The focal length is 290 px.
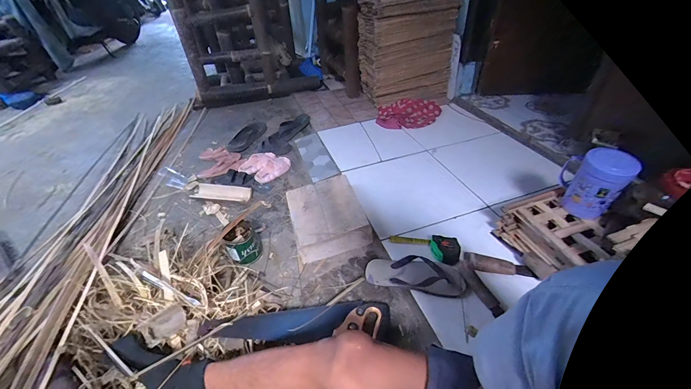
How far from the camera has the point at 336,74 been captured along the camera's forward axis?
6.215 feet

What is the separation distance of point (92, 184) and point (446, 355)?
1523mm

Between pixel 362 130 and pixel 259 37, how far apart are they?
3.027ft

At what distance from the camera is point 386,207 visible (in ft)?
3.351

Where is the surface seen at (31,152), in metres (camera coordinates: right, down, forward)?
(-1.609, -0.217, 1.494)

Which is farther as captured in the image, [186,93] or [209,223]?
[186,93]

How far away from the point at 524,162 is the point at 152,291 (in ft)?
4.232

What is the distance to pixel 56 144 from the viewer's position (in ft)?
5.049

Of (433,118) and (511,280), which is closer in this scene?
(511,280)

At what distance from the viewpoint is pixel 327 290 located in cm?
81.9

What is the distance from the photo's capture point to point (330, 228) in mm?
890

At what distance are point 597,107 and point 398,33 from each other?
90.0cm

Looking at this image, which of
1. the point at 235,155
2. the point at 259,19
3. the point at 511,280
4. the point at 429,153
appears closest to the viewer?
the point at 511,280

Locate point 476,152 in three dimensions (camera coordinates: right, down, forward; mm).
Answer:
(553, -179, 1231)

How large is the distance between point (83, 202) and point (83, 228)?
214 mm

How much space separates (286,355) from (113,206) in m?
0.947

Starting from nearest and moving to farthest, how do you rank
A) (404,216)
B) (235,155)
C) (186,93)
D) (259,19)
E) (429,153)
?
(404,216)
(429,153)
(235,155)
(259,19)
(186,93)

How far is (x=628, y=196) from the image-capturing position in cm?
79.0

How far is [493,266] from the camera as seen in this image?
0.773m

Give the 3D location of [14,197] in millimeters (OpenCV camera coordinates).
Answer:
(-1424, 14, 1254)

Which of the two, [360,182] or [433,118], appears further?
[433,118]

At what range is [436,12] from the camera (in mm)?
1330

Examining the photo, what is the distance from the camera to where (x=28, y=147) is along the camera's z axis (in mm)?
1534
